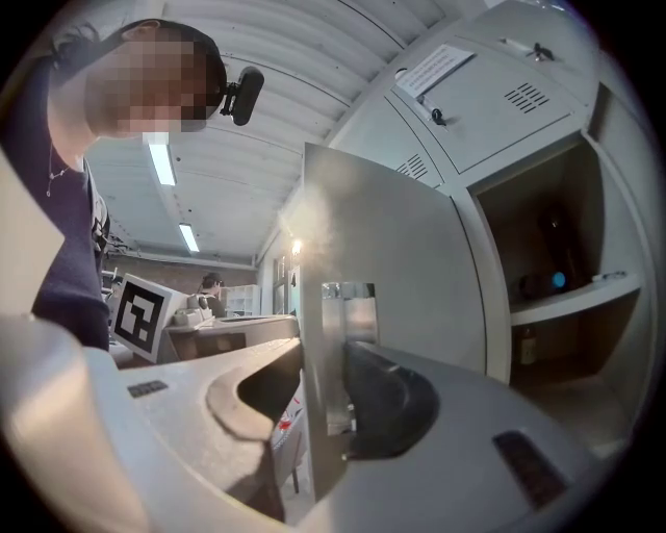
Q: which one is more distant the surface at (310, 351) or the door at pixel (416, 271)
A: the door at pixel (416, 271)
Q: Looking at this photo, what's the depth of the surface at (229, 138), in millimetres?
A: 1220 millimetres
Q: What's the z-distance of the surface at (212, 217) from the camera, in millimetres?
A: 2425 millimetres
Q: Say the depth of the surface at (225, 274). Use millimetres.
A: 4092 millimetres
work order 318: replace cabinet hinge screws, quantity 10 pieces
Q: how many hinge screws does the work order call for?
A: it calls for 10 pieces.
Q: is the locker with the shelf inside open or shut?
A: open
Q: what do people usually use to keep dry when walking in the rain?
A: an umbrella or a raincoat
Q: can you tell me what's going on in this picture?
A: a gripper is at the edge of a locker door in a workspace, with a person wearing a cap standing close by on the left.
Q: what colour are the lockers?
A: light grey
